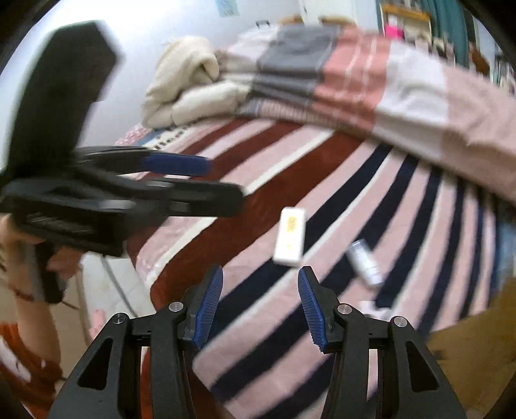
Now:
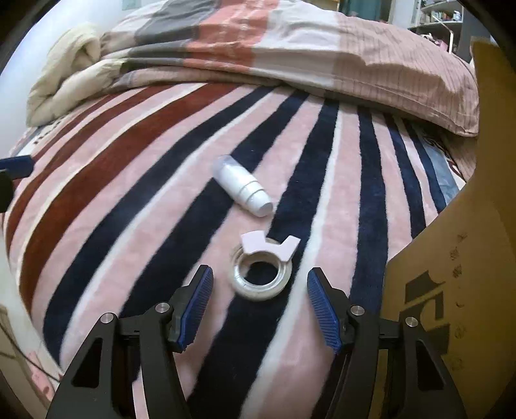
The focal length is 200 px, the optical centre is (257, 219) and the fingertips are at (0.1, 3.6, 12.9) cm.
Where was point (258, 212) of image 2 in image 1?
[371, 285]
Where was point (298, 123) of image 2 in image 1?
[407, 201]
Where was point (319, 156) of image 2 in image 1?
[415, 240]
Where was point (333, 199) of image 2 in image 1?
[415, 281]
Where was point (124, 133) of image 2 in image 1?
[269, 180]
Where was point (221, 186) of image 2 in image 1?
[349, 261]
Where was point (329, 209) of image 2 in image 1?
[412, 289]
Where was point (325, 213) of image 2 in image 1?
[408, 291]
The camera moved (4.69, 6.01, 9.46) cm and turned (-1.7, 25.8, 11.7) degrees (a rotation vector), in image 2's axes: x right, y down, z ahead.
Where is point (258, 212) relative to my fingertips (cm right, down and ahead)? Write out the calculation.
Same point in image 1: (371, 285)
Lens distortion: too large to triangulate
Estimated depth ≈ 14.9 cm
Right of the camera = (x − centre x) × depth ÷ focal length = (258 − 257) × 14.9 ÷ 200 = 0.1 cm
Down from the camera = (y − centre y) × depth ÷ focal length = (212 − 219) × 14.9 ÷ 200 = -0.5 cm
From the fingertips = (right, down, depth) − fingertips = (0.1, -0.5, 14.9) − (0.1, 3.6, 12.9) = (0.0, -4.1, 2.0) cm
Would closing now pinch that exact spot? no
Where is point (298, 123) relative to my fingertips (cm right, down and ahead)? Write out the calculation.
Same point in image 1: (407, 201)
Lens distortion: large, but it mostly cancels out here
With the camera's turn undone = (407, 201) rotated by (1.7, -25.8, -11.7) degrees = (291, 182)
Disparity in y = 182 − 123 = 59 px
Pixels from centre = 182 − 219 = -37 px
Depth = (focal length × move down − pixels from centre × move ahead) ÷ disparity = (200 × 6.01 − (-37) × 9.46) ÷ 59 = (1202 − (-350.02)) ÷ 59 = 1552.02 ÷ 59 = 26.3 cm
Right of the camera ≈ 6.1 cm
Down from the camera ≈ -14.1 cm
From the fingertips = (right, down, depth) − fingertips = (6.1, -14.1, 26.3) − (0.1, 3.6, 12.9) = (6.0, -17.7, 13.4) cm
Would closing now pinch that exact spot? no
